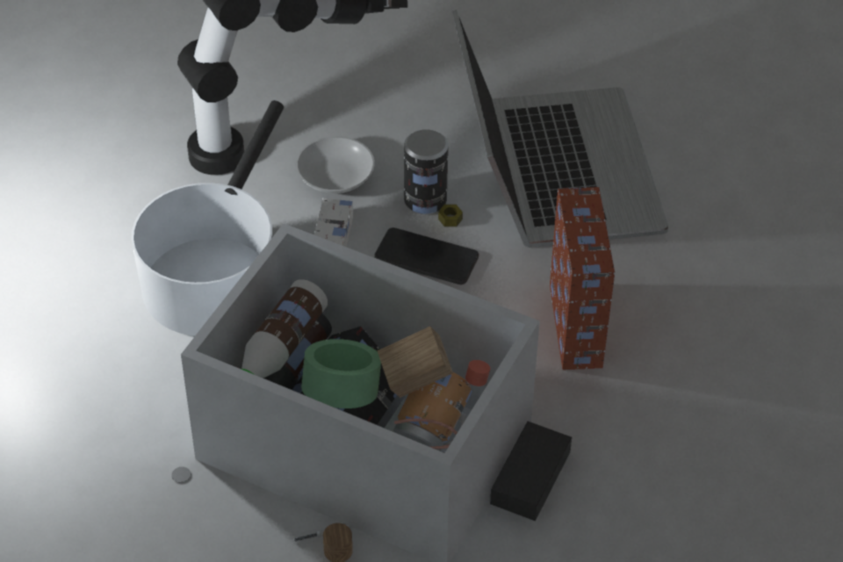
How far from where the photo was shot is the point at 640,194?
2.788m

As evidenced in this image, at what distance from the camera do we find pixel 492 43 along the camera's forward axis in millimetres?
3044

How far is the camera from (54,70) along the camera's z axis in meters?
2.989

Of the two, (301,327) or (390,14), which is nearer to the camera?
(301,327)

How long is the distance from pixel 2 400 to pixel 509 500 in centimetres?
72.2

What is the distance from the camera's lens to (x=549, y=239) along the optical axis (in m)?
2.722

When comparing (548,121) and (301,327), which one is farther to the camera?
(548,121)

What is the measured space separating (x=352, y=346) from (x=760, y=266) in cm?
68.7

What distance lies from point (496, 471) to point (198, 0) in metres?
1.127

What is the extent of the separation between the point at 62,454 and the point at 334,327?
0.409m

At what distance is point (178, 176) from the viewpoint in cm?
282.3

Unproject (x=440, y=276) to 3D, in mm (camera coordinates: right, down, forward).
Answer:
(28, -7, 2676)

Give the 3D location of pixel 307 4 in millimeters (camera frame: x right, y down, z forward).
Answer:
(-168, -409, 2687)

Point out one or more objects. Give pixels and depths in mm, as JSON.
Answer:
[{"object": "bottle", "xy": [284, 328], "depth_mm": 2371}, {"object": "cylinder", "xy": [337, 543], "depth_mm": 2324}]

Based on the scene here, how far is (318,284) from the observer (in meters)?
2.485

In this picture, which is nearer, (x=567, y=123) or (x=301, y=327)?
(x=301, y=327)

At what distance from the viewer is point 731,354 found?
2.589m

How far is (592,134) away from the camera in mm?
2877
